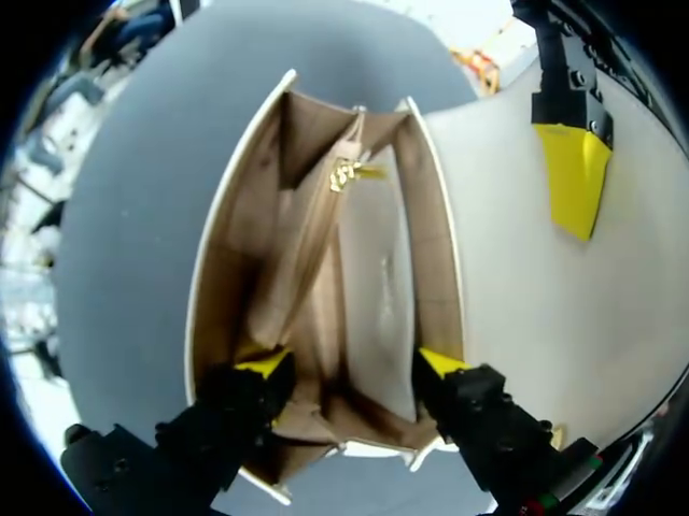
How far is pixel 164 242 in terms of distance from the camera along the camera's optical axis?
0.143 meters

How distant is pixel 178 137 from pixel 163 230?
10.4 cm

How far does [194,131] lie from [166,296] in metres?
0.163

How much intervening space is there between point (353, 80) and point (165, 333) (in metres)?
0.363

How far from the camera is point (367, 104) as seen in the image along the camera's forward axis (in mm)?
236

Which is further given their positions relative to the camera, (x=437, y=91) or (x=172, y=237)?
(x=437, y=91)

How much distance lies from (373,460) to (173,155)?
1.216ft

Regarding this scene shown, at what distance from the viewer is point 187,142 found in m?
0.156

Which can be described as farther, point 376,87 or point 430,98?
point 430,98

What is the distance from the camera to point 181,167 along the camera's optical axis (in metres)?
0.153

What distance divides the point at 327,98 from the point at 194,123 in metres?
0.156

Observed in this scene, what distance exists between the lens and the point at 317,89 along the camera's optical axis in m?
0.214

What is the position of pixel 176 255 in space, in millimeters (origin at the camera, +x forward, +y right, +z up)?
(146, -148, 11)

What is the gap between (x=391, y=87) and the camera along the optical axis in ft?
0.848

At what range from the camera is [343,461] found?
168mm

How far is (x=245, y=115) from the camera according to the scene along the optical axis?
180 millimetres

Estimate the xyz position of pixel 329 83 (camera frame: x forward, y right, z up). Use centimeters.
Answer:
(22.2, -3.3, 23.7)

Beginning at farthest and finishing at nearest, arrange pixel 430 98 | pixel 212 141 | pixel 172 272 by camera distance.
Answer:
pixel 430 98, pixel 212 141, pixel 172 272

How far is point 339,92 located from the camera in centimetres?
22.5

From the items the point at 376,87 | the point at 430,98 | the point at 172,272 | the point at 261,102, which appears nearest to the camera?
the point at 172,272

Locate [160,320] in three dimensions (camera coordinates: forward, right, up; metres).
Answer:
(0.134, -0.160, -0.043)

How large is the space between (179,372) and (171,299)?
62 mm

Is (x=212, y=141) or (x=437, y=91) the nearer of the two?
(x=212, y=141)
